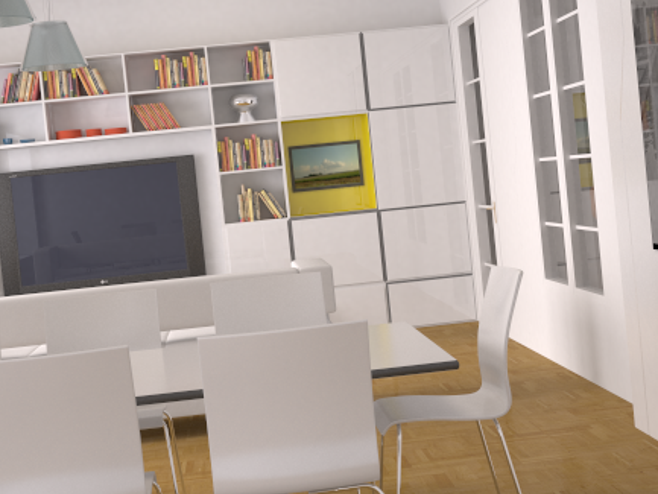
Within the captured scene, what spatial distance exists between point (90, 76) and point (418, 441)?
18.0 feet

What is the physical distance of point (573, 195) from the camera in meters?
7.86

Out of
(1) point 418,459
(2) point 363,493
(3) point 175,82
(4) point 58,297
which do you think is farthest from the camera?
(3) point 175,82

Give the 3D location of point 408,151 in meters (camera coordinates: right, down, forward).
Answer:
(0.65, -0.79, 11.11)

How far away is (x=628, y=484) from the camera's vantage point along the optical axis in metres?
5.33

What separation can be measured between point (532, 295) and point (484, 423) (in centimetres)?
235

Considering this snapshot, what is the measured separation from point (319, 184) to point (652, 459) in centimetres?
602

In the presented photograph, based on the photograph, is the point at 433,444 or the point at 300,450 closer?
the point at 300,450

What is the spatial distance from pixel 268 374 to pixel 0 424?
74 cm

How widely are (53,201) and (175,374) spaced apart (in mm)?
6883

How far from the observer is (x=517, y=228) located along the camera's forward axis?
367 inches

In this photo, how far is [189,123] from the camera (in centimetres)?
1126

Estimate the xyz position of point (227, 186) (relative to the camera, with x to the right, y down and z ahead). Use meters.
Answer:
(-0.85, -0.51, 11.31)

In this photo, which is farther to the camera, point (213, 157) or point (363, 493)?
point (213, 157)

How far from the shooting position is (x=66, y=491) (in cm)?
375

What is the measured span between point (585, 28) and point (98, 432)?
424 cm

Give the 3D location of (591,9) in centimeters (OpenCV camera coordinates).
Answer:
(136, -123, 694)

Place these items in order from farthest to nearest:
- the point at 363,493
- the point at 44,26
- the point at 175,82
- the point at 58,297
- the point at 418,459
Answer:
the point at 175,82 > the point at 44,26 > the point at 58,297 > the point at 418,459 > the point at 363,493

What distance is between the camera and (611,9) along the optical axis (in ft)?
19.9

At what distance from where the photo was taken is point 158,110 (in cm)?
1100

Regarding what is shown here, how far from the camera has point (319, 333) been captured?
3.70 meters

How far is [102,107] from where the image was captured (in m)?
11.2

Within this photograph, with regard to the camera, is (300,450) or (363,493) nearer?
(300,450)
